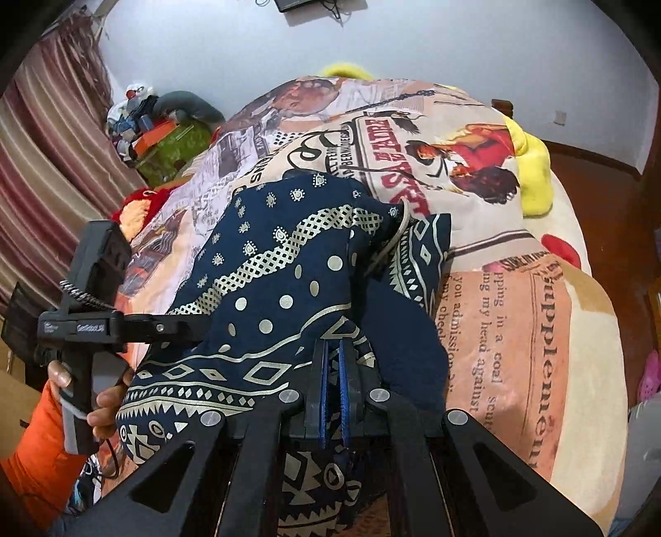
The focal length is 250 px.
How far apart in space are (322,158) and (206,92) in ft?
5.40

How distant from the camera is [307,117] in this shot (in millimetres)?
514

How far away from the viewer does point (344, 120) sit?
0.38m

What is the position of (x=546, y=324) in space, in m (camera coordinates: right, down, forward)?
(0.151, 0.032, 0.130)

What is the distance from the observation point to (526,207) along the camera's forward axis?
0.833ft

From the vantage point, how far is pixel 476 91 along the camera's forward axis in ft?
3.02

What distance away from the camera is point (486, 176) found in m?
0.26

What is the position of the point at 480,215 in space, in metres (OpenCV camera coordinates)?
(0.138, -0.059, 0.204)

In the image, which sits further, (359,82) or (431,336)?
(359,82)

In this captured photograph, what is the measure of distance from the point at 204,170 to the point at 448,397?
27.00 inches

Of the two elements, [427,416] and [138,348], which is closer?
[427,416]

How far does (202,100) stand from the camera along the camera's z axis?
118.5cm

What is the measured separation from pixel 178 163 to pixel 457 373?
1465mm

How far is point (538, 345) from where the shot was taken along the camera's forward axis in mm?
127

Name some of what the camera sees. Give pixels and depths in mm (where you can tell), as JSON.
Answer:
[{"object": "pillow", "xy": [533, 165], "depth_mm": 251}, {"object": "bed", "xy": [537, 330], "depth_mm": 131}, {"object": "cloth", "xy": [288, 289]}]

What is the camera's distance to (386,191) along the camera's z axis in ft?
0.81

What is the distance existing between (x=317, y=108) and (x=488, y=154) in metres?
0.43
